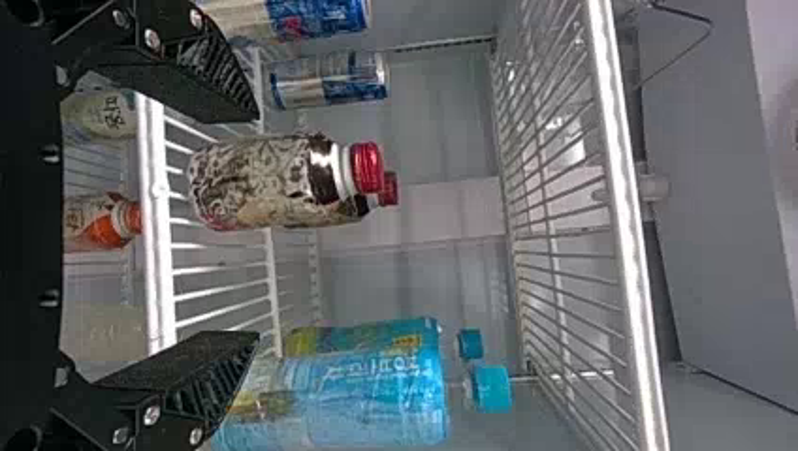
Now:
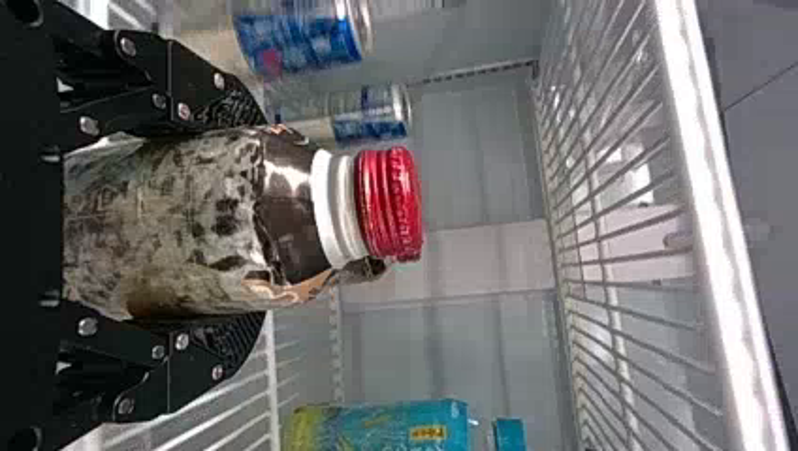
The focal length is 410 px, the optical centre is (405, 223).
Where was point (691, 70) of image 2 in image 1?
[608, 55]
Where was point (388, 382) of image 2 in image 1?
[362, 318]
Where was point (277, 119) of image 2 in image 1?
[272, 78]
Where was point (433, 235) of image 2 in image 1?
[404, 190]
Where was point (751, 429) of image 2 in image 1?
[631, 282]
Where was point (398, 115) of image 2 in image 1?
[380, 79]
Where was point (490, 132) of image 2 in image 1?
[453, 99]
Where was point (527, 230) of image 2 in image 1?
[483, 185]
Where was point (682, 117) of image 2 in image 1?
[601, 86]
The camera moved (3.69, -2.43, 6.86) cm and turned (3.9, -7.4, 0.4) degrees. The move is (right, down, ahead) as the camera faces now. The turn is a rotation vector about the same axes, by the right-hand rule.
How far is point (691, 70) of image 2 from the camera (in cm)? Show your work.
In image 1: (608, 55)
Lens distortion: small
With the camera's turn undone = (608, 55) rotated by (-3.9, 7.4, -0.4) degrees = (671, 74)
Disparity in x = 671 − 691 = -20 px
Pixels from centre = 671 − 405 = 266 px
Depth = (focal length × move right − pixels from centre × move ahead) / disparity = (410 × 3.69 − 266 × 6.86) / (-20) = (1512.9 − 1824.76) / (-20) = -311.86 / (-20) = 15.6 cm
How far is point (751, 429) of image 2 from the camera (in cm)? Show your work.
In image 1: (631, 282)
Lens distortion: small
With the camera's turn undone = (631, 282) rotated by (-3.9, 7.4, -0.4) degrees = (710, 315)
Disparity in y = 315 − 429 = -114 px
Pixels from centre = 315 − 223 = 92 px
Depth = (focal length × move down − pixels from centre × move ahead) / disparity = (410 × (-2.43) − 92 × 6.86) / (-114) = (-996.3 − 631.12) / (-114) = -1627.42 / (-114) = 14.3 cm
